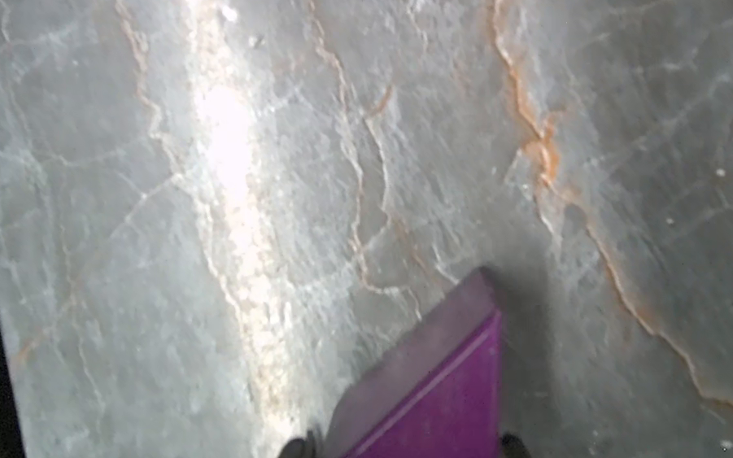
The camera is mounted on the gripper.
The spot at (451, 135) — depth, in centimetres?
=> 10.9cm
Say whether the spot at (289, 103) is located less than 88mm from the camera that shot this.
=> nope
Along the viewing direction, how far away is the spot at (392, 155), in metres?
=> 0.111m
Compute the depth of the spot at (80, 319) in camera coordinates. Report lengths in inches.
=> 5.0in
